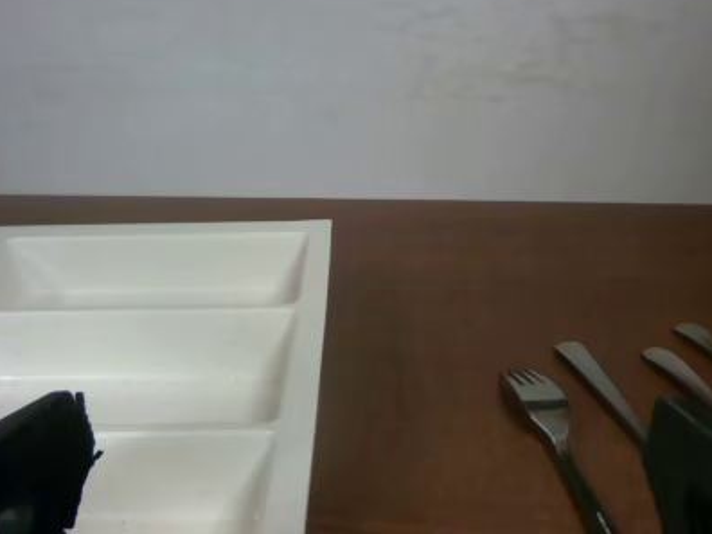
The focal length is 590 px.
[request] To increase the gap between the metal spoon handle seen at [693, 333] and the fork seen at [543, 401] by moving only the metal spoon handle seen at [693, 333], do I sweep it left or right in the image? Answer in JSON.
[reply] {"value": "right"}
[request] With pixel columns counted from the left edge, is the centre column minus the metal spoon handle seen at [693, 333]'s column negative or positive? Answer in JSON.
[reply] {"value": "negative"}
